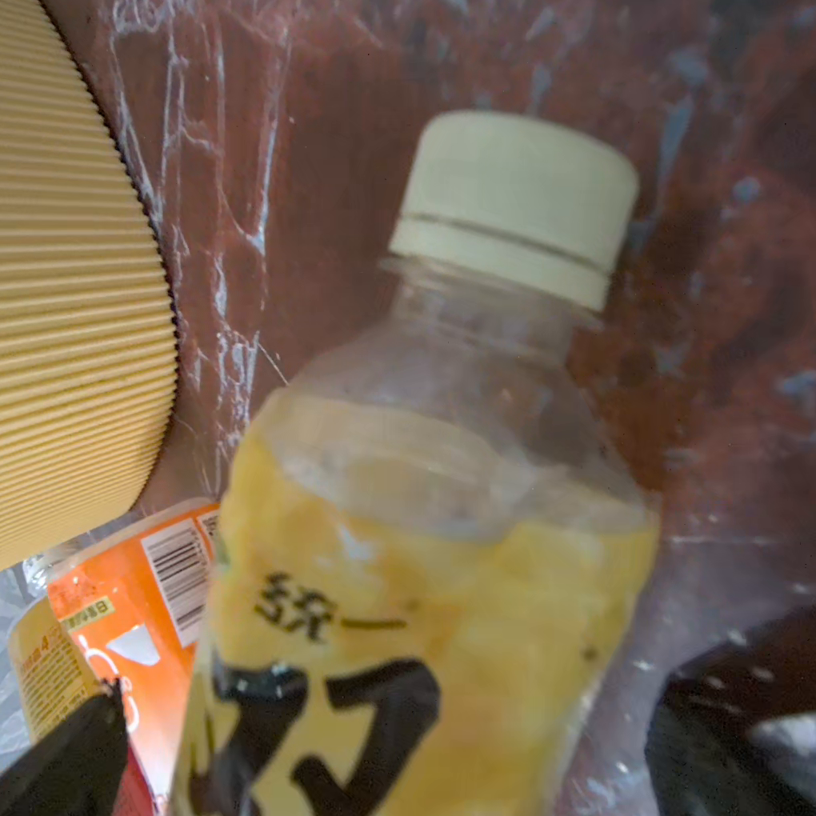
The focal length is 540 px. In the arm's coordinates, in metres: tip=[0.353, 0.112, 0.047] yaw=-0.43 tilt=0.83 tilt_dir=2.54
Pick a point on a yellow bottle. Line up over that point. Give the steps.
Yellow bottle: pixel (422, 593)
Going straight down, the gripper lands at: (373, 721)
Offset right in the picture: about 0.020 m
Offset up in the picture: about 0.041 m
Picture right, in the arm's axes = (cos(yaw), sin(yaw)) = (cos(-0.43), sin(-0.43)) = (0.909, -0.417)
Picture up, in the arm's axes = (-sin(yaw), cos(yaw)) = (0.417, 0.909)
Move = offset right * picture right + offset up * picture up = 0.020 * (0.909, -0.417) + 0.041 * (0.417, 0.909) = (0.035, 0.029) m
Target = tip + move = (0.353, 0.112) + (0.035, 0.029) = (0.388, 0.141) m
Length of the move = sqrt(0.035^2 + 0.029^2) = 0.045 m
Lined up before the move (within 0.02 m)? 0.045 >= 0.02, so no
